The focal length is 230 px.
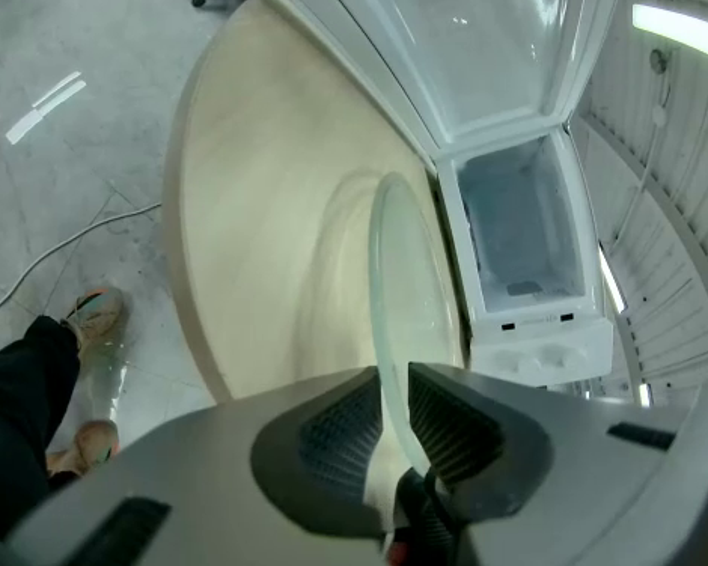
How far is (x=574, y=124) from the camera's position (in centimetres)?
193.8

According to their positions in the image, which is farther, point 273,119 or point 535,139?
point 535,139

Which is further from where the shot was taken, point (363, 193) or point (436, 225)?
point (436, 225)

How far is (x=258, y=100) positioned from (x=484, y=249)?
0.627 metres

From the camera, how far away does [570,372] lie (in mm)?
264

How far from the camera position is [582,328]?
9.95 inches

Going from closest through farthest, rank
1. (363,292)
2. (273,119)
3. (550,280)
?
(273,119), (363,292), (550,280)

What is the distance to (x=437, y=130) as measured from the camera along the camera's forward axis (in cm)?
25.2

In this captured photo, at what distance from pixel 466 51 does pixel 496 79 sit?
0.062 meters

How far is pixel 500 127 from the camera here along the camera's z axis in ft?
0.801

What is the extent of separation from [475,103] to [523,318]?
13.73 inches

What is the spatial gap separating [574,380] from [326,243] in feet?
1.457

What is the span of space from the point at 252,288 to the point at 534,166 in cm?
58.8

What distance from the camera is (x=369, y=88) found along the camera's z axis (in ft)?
0.573

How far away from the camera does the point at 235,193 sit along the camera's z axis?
84 millimetres

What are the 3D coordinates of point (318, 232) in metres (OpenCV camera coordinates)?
(-0.020, -0.027, 0.124)

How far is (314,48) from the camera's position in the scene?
12.6cm

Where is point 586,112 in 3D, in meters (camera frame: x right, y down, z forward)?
(3.235, -2.391, 1.617)

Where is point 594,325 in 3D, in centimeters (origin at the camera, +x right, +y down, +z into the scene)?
(37.4, 8.4, 24.2)

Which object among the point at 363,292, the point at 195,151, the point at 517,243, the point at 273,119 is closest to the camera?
the point at 195,151

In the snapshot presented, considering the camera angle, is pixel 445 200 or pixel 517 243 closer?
pixel 445 200

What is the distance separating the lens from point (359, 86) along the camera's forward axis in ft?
0.578

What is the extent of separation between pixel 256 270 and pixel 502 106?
34.0cm
